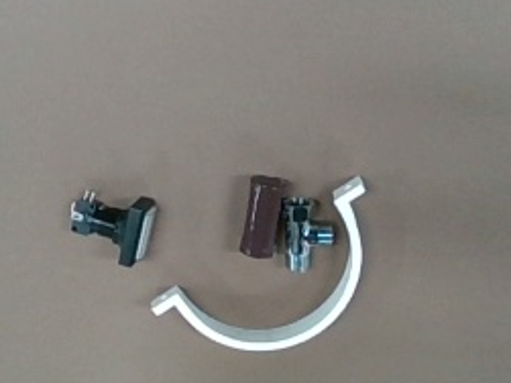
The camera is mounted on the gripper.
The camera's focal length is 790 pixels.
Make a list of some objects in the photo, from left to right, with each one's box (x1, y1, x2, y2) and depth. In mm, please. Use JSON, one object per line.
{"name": "black metal connector", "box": [71, 192, 157, 267], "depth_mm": 621}
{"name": "white curved plastic strip", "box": [151, 177, 366, 352], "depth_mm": 653}

